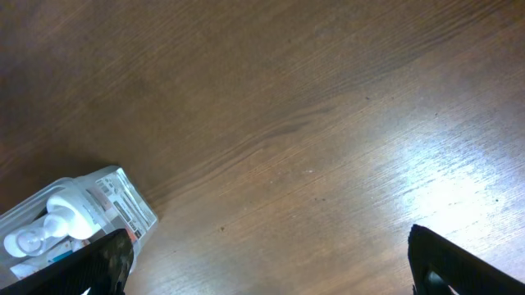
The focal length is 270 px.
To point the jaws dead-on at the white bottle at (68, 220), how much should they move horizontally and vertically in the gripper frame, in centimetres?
left: 20.8 centimetres and down: 12.0 centimetres

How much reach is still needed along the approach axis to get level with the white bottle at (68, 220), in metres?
0.152 metres

